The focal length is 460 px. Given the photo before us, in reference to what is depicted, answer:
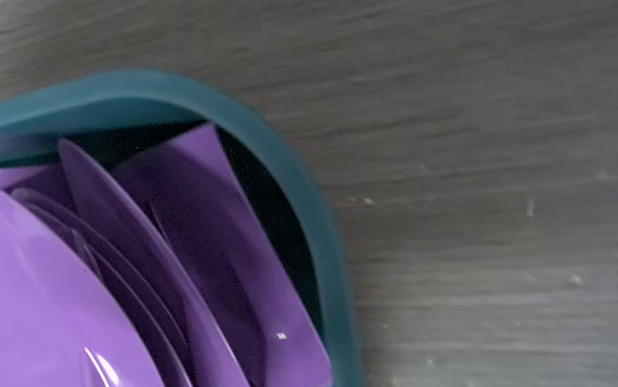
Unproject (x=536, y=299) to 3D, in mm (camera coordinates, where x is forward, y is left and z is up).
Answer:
(155, -63, -30)

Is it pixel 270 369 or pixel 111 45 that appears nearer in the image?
pixel 270 369

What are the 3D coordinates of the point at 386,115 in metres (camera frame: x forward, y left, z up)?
(0.156, -0.021, 0.022)

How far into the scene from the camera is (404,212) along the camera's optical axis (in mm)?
157

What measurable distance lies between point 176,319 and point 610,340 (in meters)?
0.123

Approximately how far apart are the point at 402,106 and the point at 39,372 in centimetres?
13.1

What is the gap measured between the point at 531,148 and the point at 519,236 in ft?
0.077

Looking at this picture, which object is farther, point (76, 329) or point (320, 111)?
point (320, 111)

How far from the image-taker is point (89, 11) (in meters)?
0.165

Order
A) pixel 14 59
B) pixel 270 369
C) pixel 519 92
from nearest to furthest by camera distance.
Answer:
pixel 270 369 → pixel 519 92 → pixel 14 59

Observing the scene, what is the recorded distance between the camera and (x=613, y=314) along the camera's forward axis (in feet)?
0.502

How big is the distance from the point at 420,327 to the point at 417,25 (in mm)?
86

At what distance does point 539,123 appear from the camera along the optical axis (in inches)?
5.93

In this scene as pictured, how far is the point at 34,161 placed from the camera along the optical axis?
13.0cm

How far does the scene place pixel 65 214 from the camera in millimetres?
114

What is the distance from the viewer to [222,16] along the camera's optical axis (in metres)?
0.159

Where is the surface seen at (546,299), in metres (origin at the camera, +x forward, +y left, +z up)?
(0.154, -0.066, -0.030)

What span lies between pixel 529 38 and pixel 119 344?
13.5 centimetres

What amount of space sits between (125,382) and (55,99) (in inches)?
2.75

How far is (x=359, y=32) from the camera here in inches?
6.07

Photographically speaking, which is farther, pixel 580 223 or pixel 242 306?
pixel 580 223

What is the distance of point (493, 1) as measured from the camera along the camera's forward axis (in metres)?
0.149

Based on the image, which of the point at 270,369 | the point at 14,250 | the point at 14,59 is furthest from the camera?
the point at 14,59
